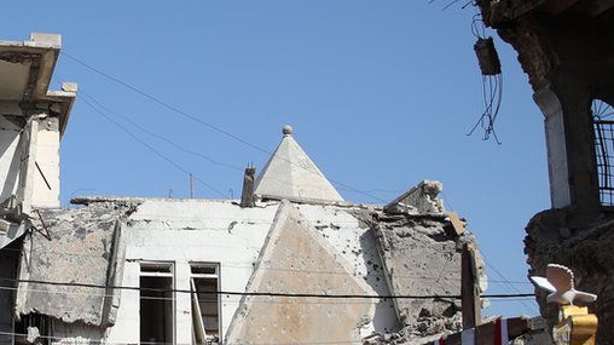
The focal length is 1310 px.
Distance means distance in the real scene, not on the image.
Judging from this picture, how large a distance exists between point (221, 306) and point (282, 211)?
23.9 ft

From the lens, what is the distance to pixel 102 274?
31.3 metres

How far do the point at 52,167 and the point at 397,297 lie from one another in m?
10.2

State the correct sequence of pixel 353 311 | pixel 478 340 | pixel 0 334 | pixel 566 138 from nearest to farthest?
pixel 478 340 → pixel 566 138 → pixel 353 311 → pixel 0 334

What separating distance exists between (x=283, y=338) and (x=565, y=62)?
8.00m

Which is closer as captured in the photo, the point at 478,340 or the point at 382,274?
the point at 478,340

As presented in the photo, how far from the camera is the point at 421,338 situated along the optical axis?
27.4 m

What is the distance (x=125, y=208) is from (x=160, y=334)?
331 centimetres

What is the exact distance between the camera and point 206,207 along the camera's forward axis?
3290 centimetres

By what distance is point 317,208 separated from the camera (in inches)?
1340

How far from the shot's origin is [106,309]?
101 feet

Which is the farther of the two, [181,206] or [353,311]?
[181,206]

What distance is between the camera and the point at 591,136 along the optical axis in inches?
758

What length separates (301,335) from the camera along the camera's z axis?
2425 centimetres

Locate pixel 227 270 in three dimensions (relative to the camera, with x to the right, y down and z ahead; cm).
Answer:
(-197, 244, 3239)

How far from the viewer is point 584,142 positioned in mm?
19180

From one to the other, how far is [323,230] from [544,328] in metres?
7.38

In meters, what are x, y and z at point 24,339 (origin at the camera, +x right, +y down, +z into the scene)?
(-6.67, 3.94, 30.45)

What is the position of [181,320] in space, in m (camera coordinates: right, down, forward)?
(-3.06, 3.61, 31.81)

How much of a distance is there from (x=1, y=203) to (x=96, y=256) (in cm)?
404

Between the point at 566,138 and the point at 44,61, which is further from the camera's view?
the point at 44,61

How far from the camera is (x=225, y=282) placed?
32.3m

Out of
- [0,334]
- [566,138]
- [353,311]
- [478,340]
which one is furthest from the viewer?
[0,334]
